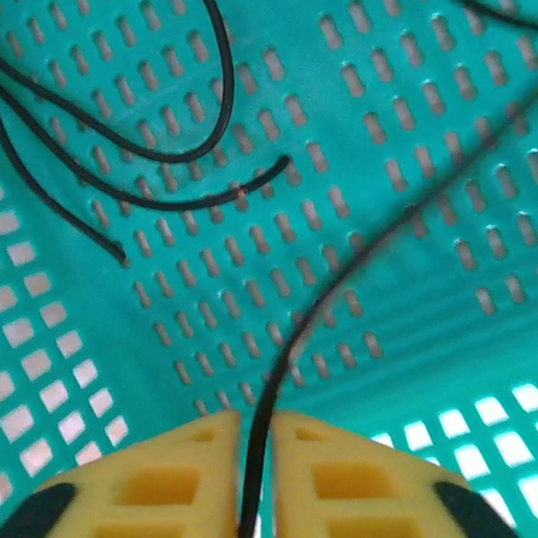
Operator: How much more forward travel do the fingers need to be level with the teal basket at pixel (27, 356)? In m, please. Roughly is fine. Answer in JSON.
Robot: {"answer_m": 0.04}
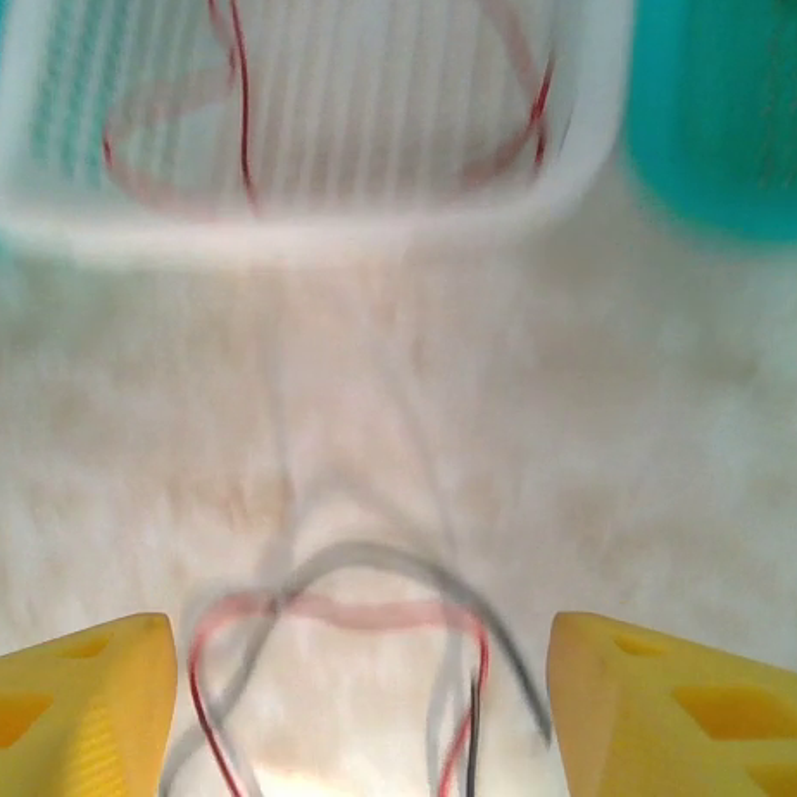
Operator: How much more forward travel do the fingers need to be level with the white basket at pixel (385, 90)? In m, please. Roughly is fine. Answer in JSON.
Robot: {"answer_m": 0.30}
